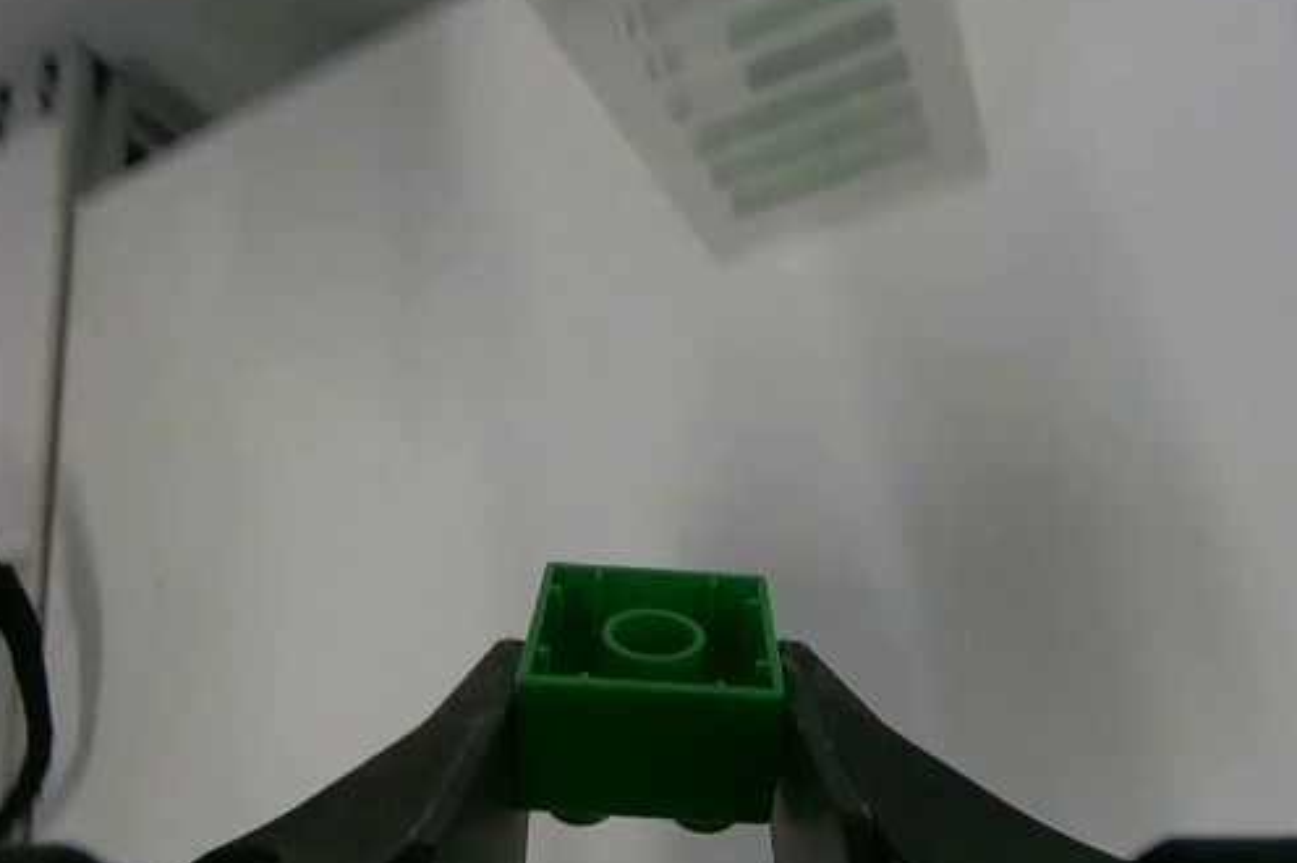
Operator: Is the green lego small enough across to fit a 1 centimetre opening?
Robot: no
Operator: how far away is the green lego from the camera in this shot
A rough figure will do. Write numbers in words.
Robot: twelve centimetres
